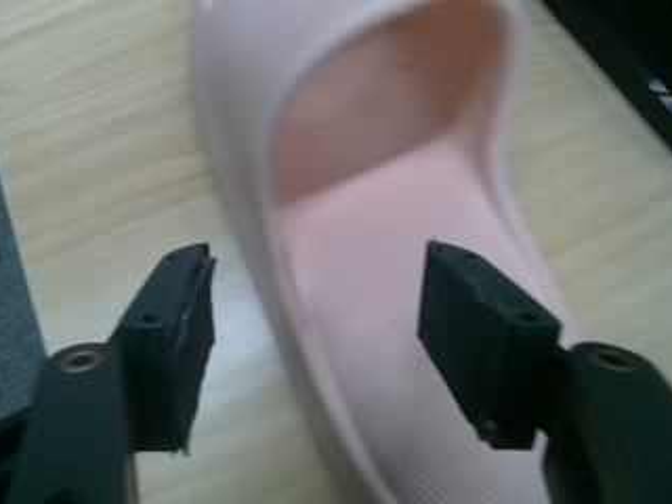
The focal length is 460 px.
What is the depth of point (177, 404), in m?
0.074
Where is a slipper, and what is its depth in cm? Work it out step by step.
Location: (353, 89)
Edges: (253, 271), (524, 223)
Size in the image = √((524 - 253)² + (271 - 223)²) = 275 px
Actual size ≈ 10.6 cm
Depth = focal length × actual size / size in the image = 460 × 10.6 / 275 = 17.7 cm
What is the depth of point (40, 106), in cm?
20.8
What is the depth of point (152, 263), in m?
0.181
